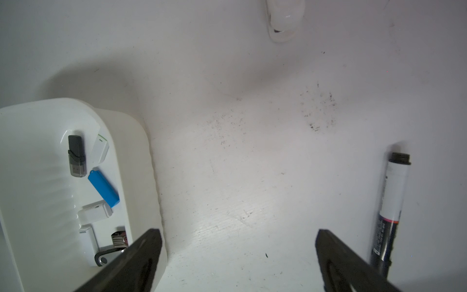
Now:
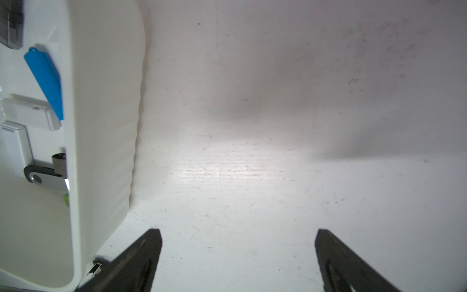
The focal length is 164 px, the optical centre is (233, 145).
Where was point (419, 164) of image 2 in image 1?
[279, 176]
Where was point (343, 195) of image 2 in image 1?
[249, 210]
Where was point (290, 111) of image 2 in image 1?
[196, 167]
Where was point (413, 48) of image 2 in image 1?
[240, 119]
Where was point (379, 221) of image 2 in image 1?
[280, 221]
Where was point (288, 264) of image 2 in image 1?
[240, 278]
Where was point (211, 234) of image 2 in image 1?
[179, 268]
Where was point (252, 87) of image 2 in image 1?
[171, 160]
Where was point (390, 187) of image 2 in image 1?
[272, 196]
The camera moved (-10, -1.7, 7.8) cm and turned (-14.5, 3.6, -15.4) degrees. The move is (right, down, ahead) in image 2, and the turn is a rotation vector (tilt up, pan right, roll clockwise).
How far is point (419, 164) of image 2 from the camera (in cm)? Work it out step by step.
In image 1: (279, 176)
Lens distortion: small
Corrected for the turn = (279, 176) rotated by (14.5, -3.6, 15.4) degrees = (263, 144)
Parallax in x = 263 - 419 = -156 px
Pixels from centre = 263 - 233 = 30 px
Depth = (focal length * move right - pixels from centre * move ahead) / parallax = (164 * (-10) - 30 * 7.8) / (-156) = (-1640 - 234) / (-156) = -1874 / (-156) = 12.0 cm
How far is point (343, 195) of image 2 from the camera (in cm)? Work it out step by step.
In image 1: (249, 210)
Lens distortion: small
Corrected for the turn = (249, 210) rotated by (14.5, -3.6, 15.4) degrees = (227, 166)
Parallax in x = 227 - 343 = -116 px
Pixels from centre = 227 - 233 = -6 px
Depth = (focal length * move right - pixels from centre * move ahead) / parallax = (164 * (-10) - (-6) * 7.8) / (-116) = (-1640 - (-46.8)) / (-116) = -1593.2 / (-116) = 13.7 cm
